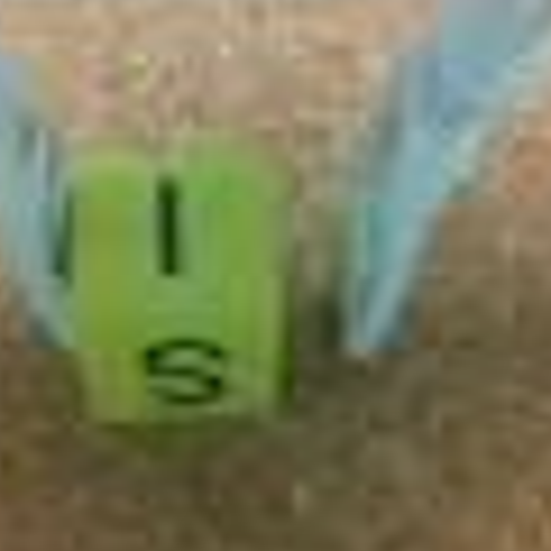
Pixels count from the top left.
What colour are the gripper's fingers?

The gripper's fingers are a pale bluish grey.

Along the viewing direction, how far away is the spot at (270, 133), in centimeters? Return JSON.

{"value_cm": 21.6}

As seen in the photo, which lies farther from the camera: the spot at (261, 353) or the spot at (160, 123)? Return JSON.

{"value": "spot at (160, 123)"}

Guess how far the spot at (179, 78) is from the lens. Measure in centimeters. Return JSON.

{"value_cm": 22.5}

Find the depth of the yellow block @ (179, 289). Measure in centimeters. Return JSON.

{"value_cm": 14.0}

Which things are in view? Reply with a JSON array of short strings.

["lettered green block", "left gripper finger", "right gripper finger", "speckled brown surface"]

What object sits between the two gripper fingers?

It is a block with letters on its faces.

